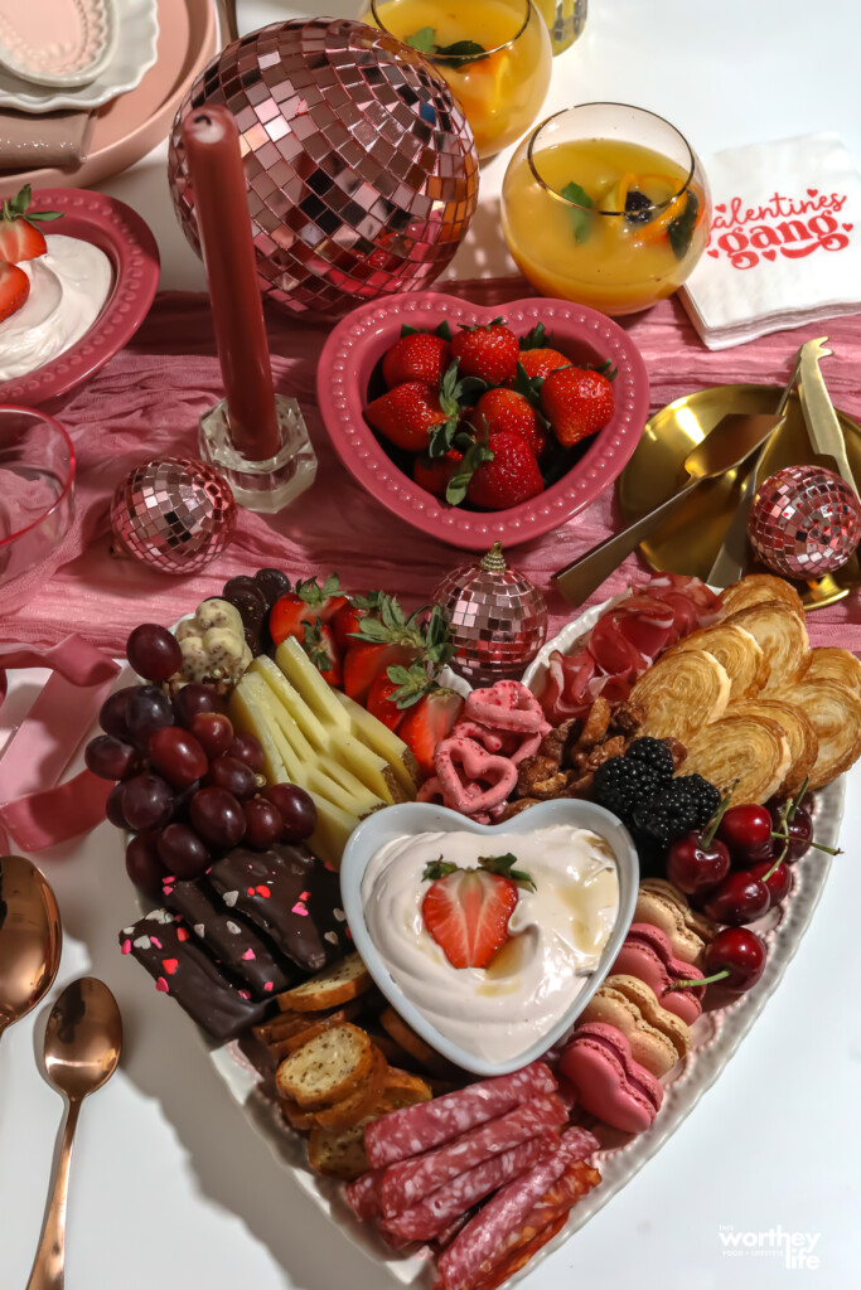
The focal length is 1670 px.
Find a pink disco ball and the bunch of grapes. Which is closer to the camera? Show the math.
Pink disco ball: pixel (338, 163), depth ≈ 88.5 cm
Bunch of grapes: pixel (185, 772), depth ≈ 77.2 cm
Comparison: 77.2 < 88.5
Closer: bunch of grapes
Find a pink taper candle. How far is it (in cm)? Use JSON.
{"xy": [231, 277], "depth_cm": 78.9}
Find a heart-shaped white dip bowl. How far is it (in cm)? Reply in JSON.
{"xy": [537, 925], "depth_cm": 74.8}
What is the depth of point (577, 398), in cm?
88.8
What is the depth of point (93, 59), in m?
1.01
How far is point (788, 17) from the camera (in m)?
1.17
